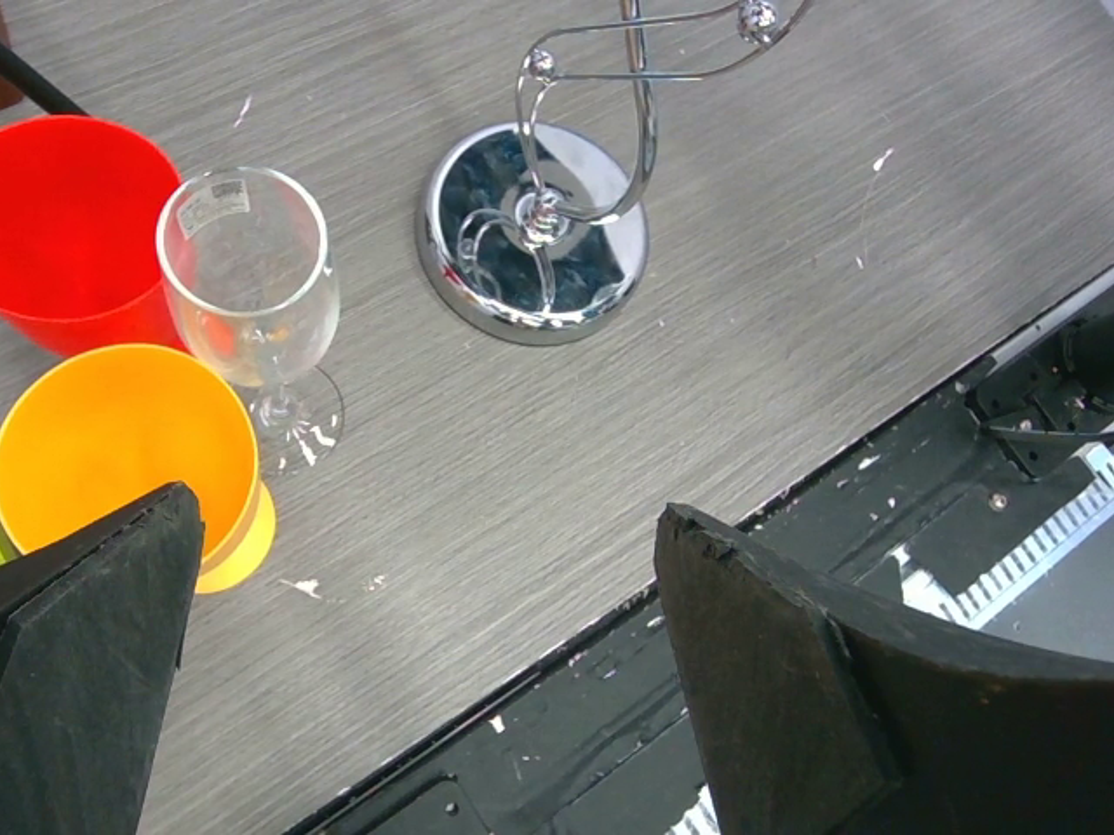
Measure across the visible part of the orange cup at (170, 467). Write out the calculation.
Real span ≈ 8.6 cm
Opposite edges: (1, 428), (265, 489)
Span in pixels = √((265 − 1)² + (489 − 428)²) = 271 px
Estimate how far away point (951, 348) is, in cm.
50.8
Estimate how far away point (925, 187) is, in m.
0.54
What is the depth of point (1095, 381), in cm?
48.8
